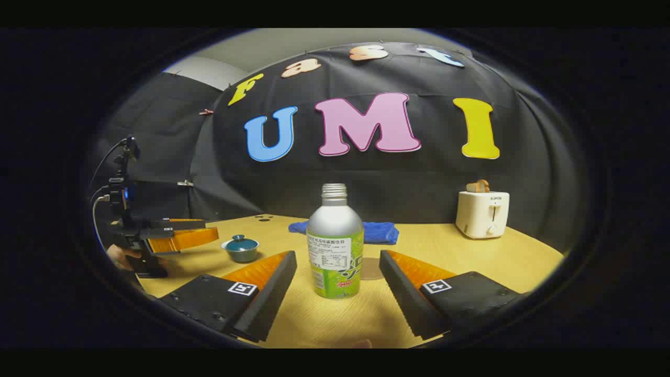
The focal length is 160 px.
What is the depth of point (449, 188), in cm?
48.9
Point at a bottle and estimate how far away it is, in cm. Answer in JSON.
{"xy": [335, 246], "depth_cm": 17.2}
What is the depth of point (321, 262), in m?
0.179
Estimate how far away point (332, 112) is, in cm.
51.2
